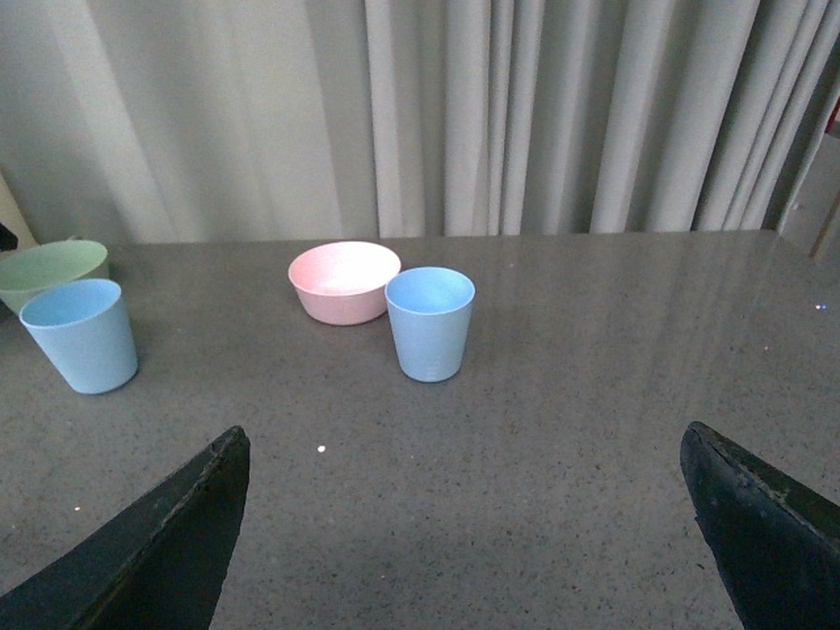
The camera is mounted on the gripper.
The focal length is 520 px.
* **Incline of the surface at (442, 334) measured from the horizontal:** 81°
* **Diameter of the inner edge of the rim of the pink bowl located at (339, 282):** 0.112 metres
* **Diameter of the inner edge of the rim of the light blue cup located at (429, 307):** 0.072 metres
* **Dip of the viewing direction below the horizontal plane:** 33°
